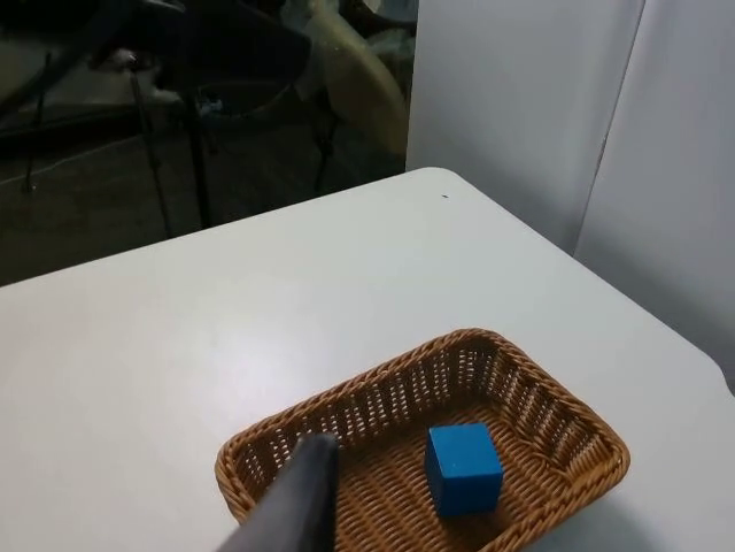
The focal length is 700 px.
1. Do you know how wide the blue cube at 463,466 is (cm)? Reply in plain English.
6.5 centimeters
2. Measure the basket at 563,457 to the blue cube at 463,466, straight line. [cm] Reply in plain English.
11.9 centimeters or so.
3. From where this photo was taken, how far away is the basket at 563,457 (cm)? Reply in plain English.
I'd estimate 61.7 centimeters.
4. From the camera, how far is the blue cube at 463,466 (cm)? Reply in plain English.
Approximately 54.7 centimeters.
